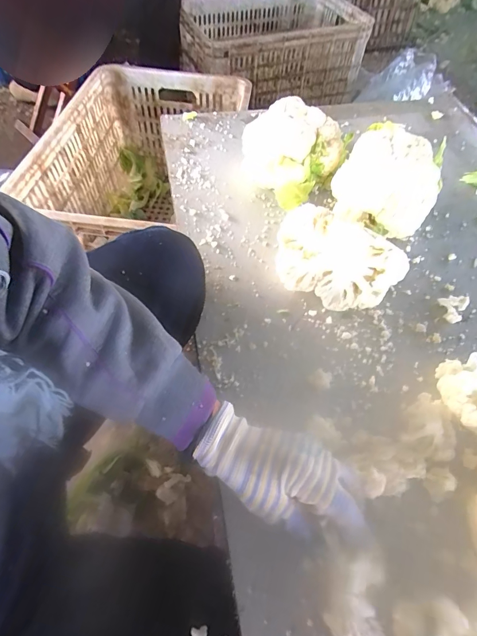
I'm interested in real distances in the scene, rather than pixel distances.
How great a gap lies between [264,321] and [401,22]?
2.011 m

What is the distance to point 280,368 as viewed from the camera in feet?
1.297

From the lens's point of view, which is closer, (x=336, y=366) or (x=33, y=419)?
(x=33, y=419)

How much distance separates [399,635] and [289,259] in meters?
0.346

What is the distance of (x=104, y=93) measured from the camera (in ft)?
2.753

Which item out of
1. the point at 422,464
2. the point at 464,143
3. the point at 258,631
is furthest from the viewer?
the point at 464,143

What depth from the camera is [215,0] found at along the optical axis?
112.8 centimetres

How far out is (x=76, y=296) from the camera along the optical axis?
0.861ft

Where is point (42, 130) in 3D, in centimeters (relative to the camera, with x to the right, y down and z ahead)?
(-65.7, -62.8, 122.4)

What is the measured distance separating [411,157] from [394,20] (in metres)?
1.859

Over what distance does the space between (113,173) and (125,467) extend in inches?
28.40

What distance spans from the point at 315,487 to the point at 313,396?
126 millimetres

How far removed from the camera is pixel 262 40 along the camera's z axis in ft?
3.225

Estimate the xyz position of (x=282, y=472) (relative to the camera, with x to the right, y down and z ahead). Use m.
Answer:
(0.032, 0.111, 0.264)

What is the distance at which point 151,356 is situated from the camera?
28.0 cm

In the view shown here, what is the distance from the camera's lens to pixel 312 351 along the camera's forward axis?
411 millimetres

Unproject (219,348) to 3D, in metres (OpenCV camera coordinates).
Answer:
(-0.021, 0.033, 0.405)

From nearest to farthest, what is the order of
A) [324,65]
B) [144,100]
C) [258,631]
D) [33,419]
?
[33,419] < [258,631] < [144,100] < [324,65]

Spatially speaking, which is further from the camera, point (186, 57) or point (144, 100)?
point (186, 57)

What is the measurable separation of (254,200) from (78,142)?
0.455 m

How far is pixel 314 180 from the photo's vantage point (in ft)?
1.590

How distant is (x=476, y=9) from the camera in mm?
1785

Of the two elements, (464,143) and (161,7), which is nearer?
(464,143)
